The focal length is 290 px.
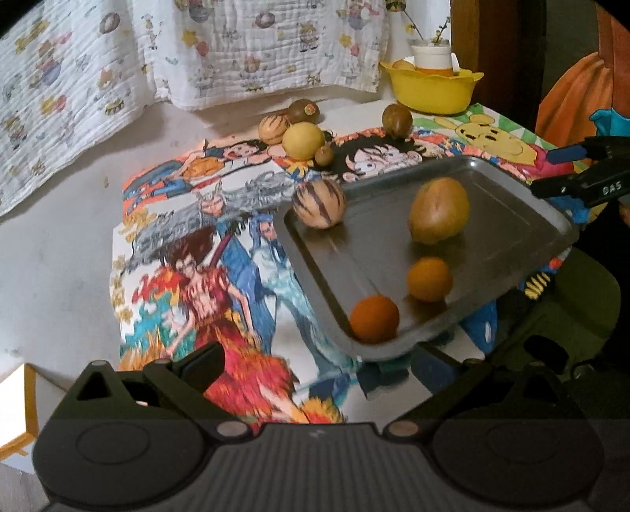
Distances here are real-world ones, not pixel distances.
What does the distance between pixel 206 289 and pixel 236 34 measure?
0.42 meters

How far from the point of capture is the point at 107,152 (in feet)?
1.24

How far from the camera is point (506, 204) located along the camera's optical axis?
0.952ft

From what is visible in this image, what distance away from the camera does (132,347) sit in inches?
8.53

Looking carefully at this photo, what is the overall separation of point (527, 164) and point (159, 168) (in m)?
0.63

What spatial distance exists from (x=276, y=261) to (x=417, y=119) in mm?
440

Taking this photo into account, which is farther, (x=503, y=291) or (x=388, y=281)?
(x=388, y=281)

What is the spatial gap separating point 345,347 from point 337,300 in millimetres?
52

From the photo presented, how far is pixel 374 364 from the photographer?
0.619ft

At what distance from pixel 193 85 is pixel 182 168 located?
0.15 meters

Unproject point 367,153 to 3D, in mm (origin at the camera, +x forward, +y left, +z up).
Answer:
(396, -72, 175)

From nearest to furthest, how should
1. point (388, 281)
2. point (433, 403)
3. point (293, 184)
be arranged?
1. point (433, 403)
2. point (388, 281)
3. point (293, 184)

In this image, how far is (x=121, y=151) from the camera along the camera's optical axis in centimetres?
39.6

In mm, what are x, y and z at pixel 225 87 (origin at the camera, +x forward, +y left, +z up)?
(378, 149, 295)

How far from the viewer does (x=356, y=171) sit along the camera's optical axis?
14.57 inches

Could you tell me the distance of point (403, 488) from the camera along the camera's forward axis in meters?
0.04

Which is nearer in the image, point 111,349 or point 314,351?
point 314,351

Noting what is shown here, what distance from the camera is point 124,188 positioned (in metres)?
0.42

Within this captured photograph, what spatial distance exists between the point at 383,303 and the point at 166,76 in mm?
440

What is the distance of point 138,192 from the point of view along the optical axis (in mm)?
395

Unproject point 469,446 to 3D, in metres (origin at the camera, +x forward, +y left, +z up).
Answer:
(0.047, -0.032, -0.036)

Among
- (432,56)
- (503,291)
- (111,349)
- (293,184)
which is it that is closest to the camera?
(503,291)

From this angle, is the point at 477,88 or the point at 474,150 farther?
the point at 477,88
